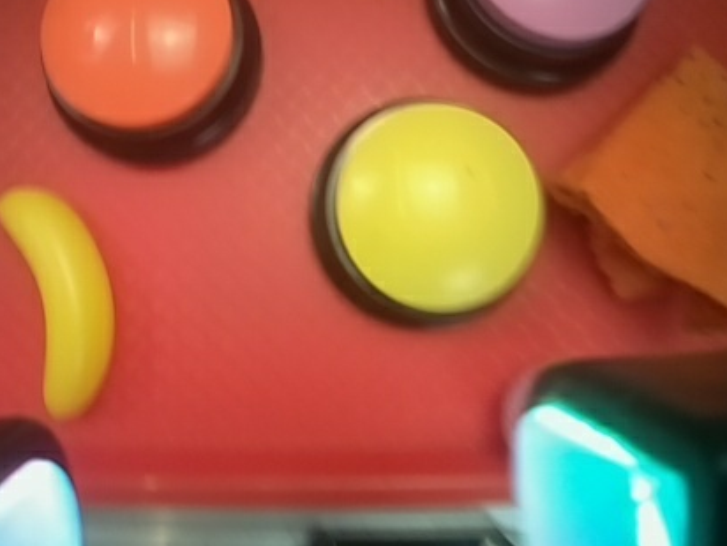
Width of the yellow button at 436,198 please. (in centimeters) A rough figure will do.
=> Roughly 8 centimeters.
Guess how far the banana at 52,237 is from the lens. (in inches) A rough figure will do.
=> About 8 inches.
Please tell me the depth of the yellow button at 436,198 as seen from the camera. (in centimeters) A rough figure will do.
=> The depth is 20 centimeters.
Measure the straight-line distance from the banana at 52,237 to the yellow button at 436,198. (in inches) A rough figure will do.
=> My estimate is 5 inches.
